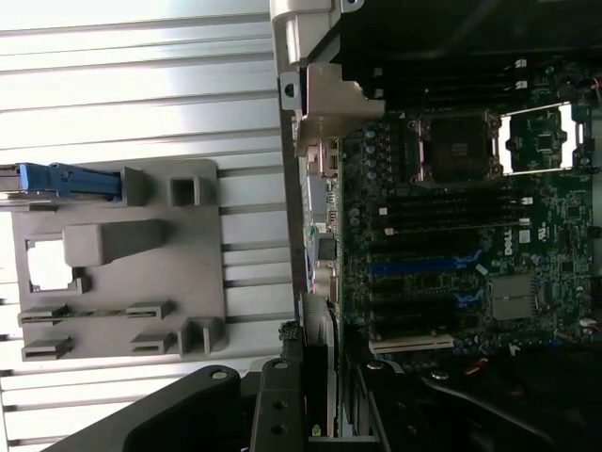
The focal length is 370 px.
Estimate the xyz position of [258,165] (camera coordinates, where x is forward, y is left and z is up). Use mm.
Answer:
(393, 44, 69)

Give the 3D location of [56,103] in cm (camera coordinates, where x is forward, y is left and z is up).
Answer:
(38.7, 25.6, 13.5)

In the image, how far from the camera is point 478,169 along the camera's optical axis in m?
0.379

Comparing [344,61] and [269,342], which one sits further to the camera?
[269,342]

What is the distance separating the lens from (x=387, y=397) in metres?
0.088

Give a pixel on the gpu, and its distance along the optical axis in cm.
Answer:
[318,348], 13.3 cm

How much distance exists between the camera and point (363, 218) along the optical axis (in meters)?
0.382

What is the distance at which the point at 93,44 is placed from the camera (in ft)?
1.252

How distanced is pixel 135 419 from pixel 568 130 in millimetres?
400

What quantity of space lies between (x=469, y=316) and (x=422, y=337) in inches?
2.21

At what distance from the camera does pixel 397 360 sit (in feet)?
1.272

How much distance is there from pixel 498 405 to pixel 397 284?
30.8 cm

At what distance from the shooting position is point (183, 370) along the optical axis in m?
0.408

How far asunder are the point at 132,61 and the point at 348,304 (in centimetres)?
34.0

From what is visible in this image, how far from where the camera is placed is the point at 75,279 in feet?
1.242

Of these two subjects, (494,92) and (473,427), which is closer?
(473,427)

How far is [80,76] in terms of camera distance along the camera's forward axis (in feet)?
1.261
